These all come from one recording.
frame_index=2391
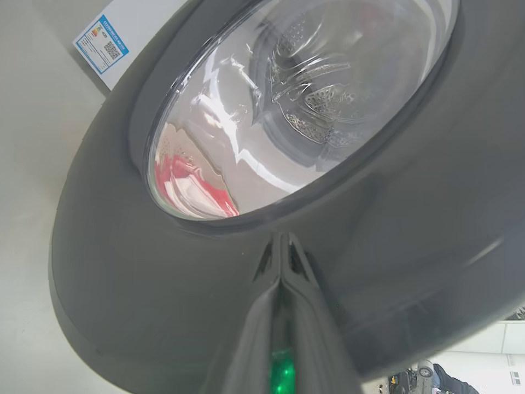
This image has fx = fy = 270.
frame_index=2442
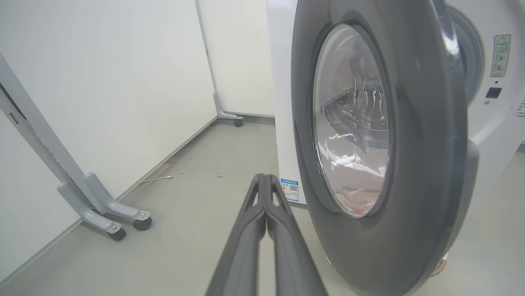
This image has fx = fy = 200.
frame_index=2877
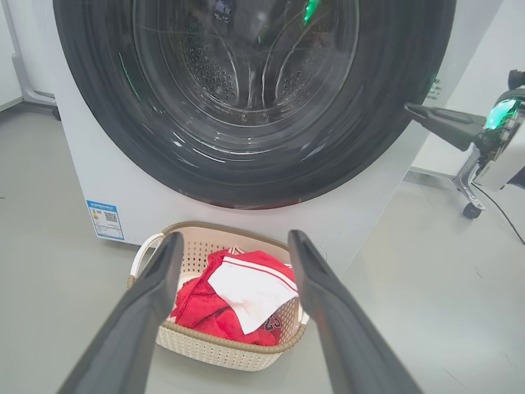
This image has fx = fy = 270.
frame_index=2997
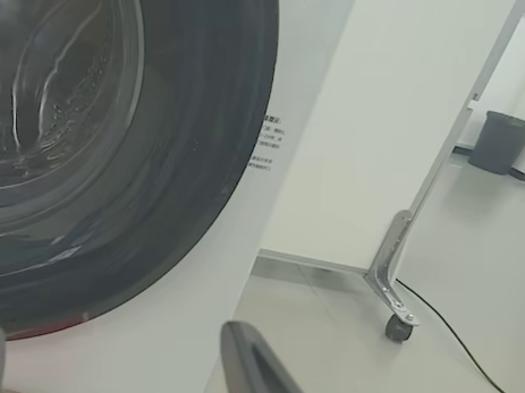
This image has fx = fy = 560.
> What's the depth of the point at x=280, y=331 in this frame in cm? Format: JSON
{"answer_cm": 96.4}
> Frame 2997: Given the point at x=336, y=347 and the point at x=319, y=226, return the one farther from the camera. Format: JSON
{"answer": "point at x=319, y=226"}
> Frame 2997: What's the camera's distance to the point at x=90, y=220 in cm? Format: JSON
{"answer_cm": 40.7}
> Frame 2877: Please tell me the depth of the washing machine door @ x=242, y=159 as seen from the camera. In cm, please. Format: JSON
{"answer_cm": 40.0}
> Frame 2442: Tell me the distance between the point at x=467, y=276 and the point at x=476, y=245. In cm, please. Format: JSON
{"answer_cm": 13.7}
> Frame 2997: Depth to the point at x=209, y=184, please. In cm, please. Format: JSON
{"answer_cm": 40.2}
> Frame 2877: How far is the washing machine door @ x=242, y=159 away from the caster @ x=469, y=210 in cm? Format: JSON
{"answer_cm": 91.4}
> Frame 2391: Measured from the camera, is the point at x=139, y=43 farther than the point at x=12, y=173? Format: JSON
{"answer": true}
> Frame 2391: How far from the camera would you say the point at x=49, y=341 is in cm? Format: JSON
{"answer_cm": 37.8}
